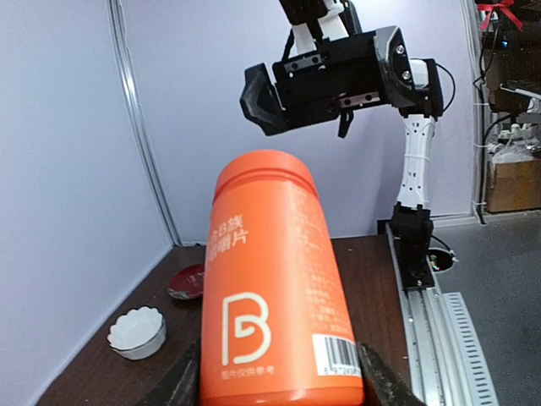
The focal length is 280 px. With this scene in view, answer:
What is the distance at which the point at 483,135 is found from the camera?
61.6cm

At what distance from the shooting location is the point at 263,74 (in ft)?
0.72

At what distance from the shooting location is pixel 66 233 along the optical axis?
571mm

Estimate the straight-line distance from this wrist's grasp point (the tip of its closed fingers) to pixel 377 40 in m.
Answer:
0.20

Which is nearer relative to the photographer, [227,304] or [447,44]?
[227,304]

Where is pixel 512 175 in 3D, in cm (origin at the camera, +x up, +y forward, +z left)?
(10.6, 63.2, -68.4)

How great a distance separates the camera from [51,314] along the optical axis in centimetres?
48.7

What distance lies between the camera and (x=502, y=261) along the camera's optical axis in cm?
51.3

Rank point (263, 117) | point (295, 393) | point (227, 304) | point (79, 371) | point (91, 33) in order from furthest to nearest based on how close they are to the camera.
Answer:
point (91, 33)
point (79, 371)
point (263, 117)
point (227, 304)
point (295, 393)

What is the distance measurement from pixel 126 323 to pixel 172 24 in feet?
2.74

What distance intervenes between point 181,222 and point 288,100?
0.83m

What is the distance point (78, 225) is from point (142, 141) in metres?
0.38

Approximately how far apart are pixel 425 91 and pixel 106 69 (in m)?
0.89

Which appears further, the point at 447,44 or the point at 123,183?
the point at 123,183

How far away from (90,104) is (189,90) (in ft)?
1.01

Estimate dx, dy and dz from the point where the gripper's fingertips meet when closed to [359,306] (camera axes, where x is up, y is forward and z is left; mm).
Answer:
(-135, 437, -161)

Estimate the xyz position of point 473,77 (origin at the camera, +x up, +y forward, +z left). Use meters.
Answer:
(0.355, 0.572, -0.516)

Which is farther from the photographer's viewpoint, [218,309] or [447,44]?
[447,44]

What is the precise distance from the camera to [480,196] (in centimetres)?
68.6

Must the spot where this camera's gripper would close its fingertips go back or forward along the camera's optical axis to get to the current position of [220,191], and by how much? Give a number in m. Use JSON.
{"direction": "forward", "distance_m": 0.028}

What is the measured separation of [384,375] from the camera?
0.07m

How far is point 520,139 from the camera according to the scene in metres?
0.59

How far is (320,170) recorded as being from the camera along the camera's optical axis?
79.0 cm

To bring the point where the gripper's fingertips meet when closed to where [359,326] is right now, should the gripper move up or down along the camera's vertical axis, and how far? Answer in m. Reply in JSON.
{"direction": "down", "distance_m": 0.158}

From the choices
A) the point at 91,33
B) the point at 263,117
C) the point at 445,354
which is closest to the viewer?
the point at 263,117

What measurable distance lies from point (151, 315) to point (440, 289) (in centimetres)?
62.0

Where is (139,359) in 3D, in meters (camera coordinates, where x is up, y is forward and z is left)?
(-0.303, 0.483, 0.284)
